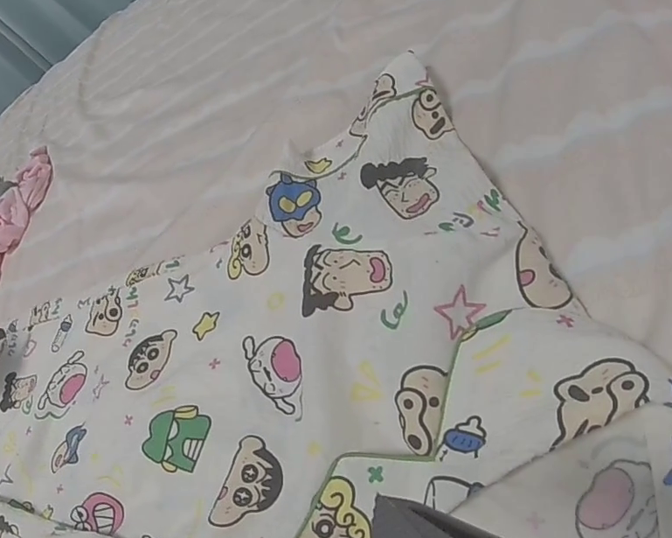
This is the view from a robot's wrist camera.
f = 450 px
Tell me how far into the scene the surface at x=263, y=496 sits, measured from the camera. approximately 23.0 cm
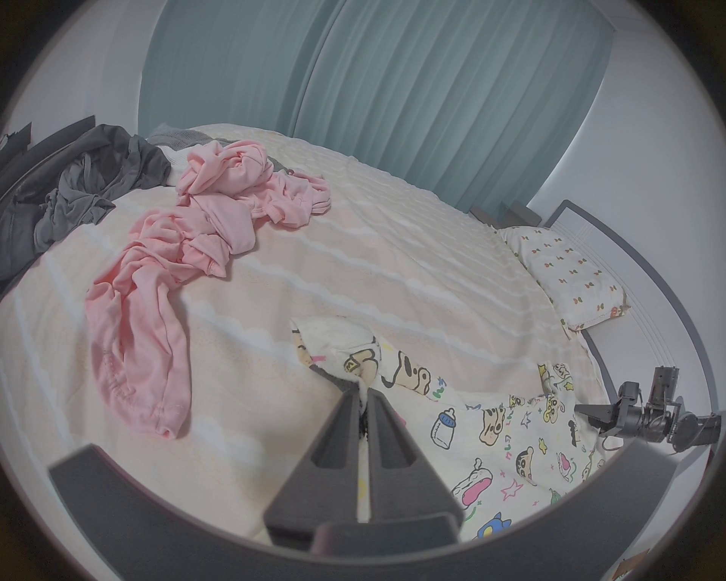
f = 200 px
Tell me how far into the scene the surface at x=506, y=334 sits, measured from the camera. approximately 28.5 cm
